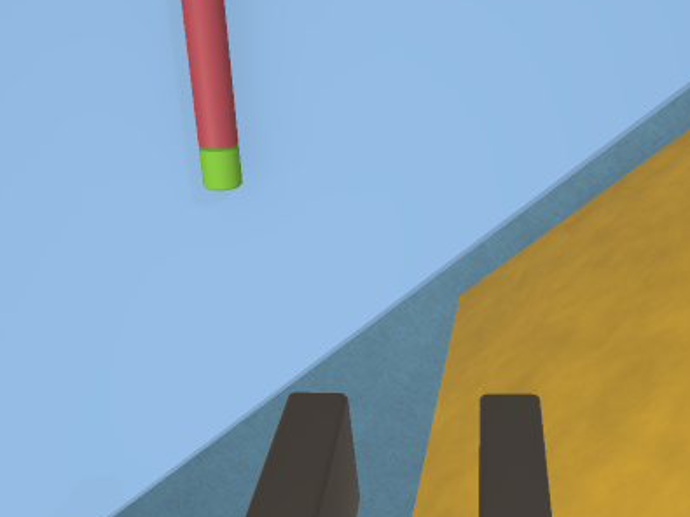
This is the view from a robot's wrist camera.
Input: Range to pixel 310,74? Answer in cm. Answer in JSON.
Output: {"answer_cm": 20.5}
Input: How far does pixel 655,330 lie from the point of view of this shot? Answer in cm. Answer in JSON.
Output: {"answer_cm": 54.4}
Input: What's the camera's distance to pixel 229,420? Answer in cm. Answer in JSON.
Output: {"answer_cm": 26.1}
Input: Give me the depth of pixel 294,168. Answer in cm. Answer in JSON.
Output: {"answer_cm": 21.7}
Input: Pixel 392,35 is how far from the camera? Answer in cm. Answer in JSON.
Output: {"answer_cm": 19.4}
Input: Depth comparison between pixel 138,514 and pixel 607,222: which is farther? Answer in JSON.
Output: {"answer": "pixel 138,514"}
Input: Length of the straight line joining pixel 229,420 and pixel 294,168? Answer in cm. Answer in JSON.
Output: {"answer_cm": 9.9}
